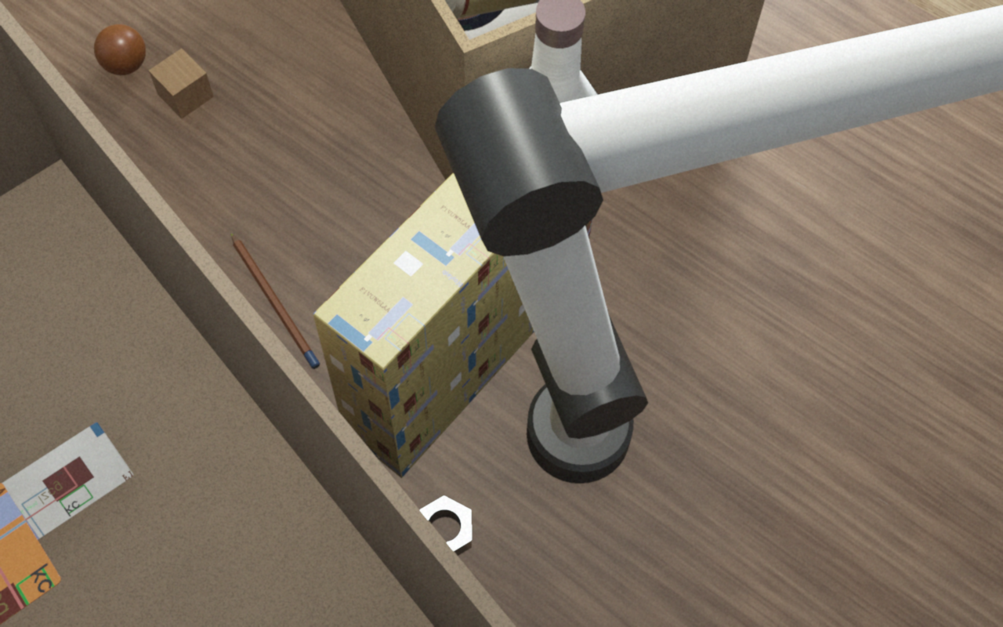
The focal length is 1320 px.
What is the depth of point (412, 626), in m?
0.936
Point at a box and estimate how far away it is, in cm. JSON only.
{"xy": [420, 330], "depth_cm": 81.4}
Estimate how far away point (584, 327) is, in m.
0.762
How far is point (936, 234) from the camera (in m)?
1.084
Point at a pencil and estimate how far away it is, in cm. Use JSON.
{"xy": [276, 303], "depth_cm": 104.1}
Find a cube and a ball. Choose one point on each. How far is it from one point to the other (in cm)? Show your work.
Cube: at (181, 83), depth ≈ 109.8 cm
Ball: at (120, 49), depth ≈ 110.7 cm
Difference across the image ≈ 6.1 cm
Depth difference = 110.7 - 109.8 = 0.9 cm
Straight-line distance = sqrt(difference across the image^2 + depth difference^2) = sqrt(6.1^2 + 0.9^2) = 6.2 cm
